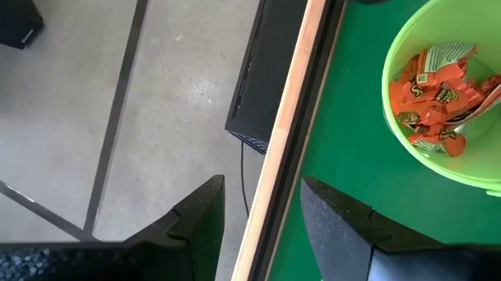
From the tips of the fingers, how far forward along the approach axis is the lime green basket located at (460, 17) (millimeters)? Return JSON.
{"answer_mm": 137}
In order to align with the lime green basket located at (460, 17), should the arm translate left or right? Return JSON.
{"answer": "right"}
